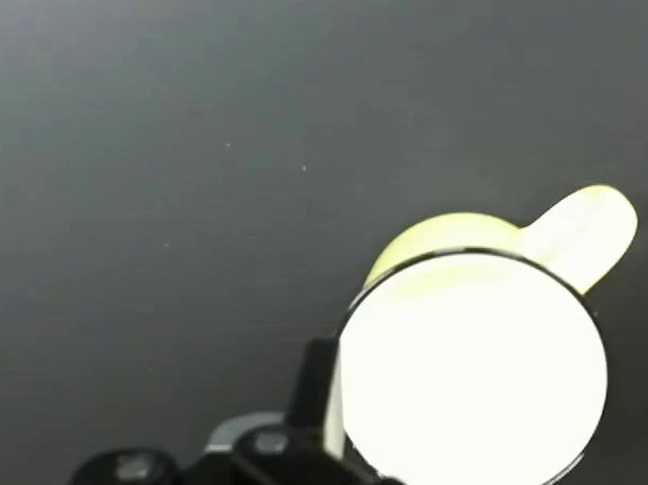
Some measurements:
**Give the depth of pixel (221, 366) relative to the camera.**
Looking through the camera, pixel (221, 366) is about 35.8 cm away.

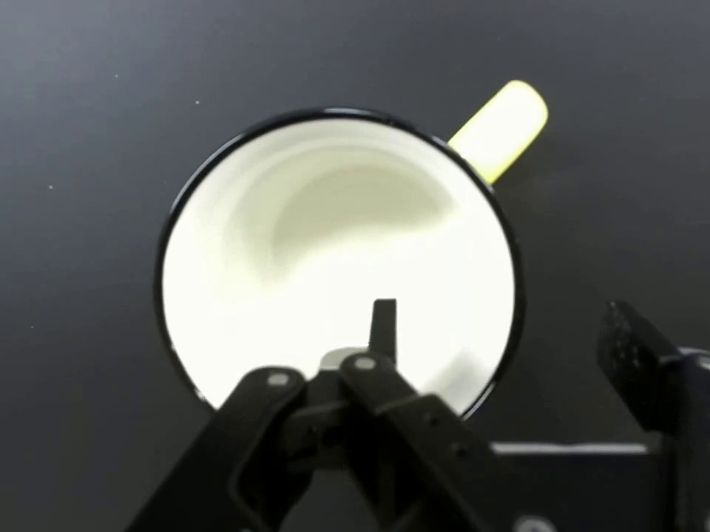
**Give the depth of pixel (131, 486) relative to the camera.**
Looking through the camera, pixel (131, 486) is about 25.2 cm away.

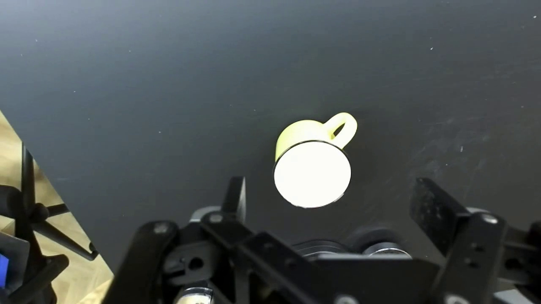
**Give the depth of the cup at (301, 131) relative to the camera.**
Looking through the camera, the cup at (301, 131) is about 38.9 cm away.

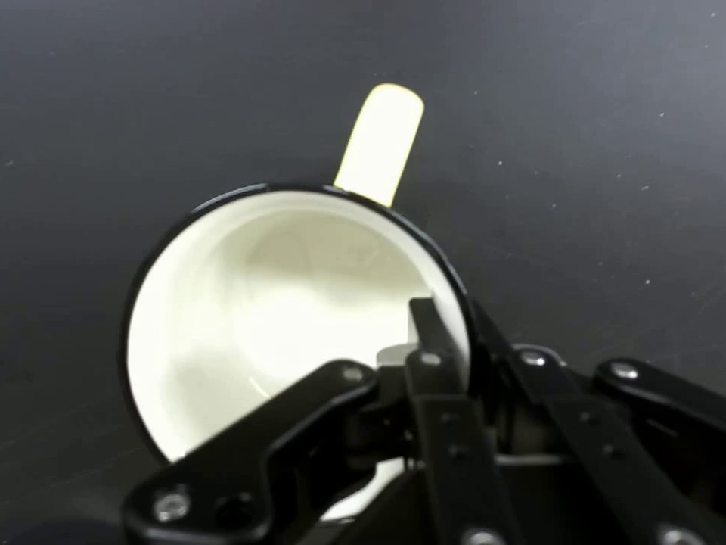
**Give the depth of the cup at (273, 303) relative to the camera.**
Looking through the camera, the cup at (273, 303) is about 20.0 cm away.

